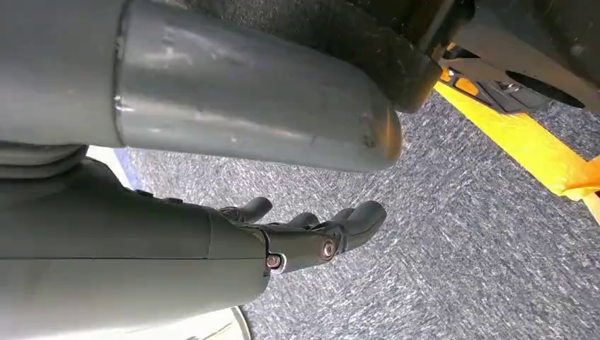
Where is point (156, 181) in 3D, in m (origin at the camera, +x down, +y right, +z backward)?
(0.035, -0.536, -1.131)

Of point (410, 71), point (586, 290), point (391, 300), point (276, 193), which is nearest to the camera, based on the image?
point (410, 71)

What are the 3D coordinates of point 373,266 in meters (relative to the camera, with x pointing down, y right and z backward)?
(0.198, 0.153, -0.641)

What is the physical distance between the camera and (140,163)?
1180 millimetres

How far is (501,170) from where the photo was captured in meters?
0.488

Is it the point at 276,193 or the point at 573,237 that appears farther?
the point at 276,193

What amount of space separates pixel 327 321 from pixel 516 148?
540mm

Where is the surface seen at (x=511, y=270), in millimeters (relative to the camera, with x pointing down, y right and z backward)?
(162, 346, -496)

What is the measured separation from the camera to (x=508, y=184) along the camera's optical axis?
48.5 centimetres

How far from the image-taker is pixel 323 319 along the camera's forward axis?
731mm

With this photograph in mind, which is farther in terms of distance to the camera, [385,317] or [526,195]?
[385,317]

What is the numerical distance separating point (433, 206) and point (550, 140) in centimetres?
20.0

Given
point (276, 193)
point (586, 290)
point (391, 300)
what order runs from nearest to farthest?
point (586, 290), point (391, 300), point (276, 193)

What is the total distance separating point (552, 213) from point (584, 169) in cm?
7.5

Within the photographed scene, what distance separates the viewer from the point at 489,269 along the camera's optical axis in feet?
1.689

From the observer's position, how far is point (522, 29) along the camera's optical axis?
0.100 meters

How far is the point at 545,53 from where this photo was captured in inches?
4.32

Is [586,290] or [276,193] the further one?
[276,193]

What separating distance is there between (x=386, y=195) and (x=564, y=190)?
273 mm

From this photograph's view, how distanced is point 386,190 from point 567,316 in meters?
0.331

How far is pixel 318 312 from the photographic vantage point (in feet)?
2.421

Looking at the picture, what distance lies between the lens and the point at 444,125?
1.742ft

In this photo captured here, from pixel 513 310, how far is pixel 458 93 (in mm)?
372
